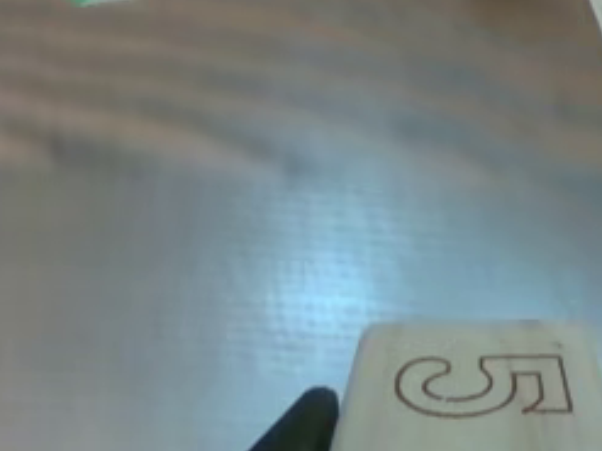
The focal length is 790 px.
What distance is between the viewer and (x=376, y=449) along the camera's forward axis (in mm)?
79

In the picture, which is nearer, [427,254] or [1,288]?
[427,254]

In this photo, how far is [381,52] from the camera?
19.9 cm

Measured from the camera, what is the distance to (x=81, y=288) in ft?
0.773

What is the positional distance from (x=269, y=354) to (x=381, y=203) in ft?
0.181

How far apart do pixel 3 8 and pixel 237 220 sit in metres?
0.078

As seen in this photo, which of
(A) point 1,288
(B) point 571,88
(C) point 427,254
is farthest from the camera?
(A) point 1,288

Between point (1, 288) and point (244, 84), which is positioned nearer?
point (244, 84)

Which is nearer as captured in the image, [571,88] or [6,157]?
[571,88]

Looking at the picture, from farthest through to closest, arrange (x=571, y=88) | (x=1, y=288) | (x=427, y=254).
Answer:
(x=1, y=288), (x=427, y=254), (x=571, y=88)

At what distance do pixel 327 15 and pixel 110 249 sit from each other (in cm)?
8.7

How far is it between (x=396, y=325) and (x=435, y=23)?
0.113 meters

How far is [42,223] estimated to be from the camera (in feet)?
0.757

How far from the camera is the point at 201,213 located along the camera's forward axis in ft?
0.729

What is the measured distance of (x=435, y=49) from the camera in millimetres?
196

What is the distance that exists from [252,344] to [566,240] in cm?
9.3

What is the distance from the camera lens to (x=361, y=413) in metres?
0.086

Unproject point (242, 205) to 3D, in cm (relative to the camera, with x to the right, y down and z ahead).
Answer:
(-1.4, -0.6, 21.9)

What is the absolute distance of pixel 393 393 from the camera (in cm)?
8.8

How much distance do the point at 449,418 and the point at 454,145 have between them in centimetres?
13.1

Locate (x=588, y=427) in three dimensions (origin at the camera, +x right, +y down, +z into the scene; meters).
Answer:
(0.029, 0.021, 0.078)

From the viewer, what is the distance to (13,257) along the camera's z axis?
0.773ft

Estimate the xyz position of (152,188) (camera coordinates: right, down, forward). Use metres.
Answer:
(-0.038, -0.010, 0.222)
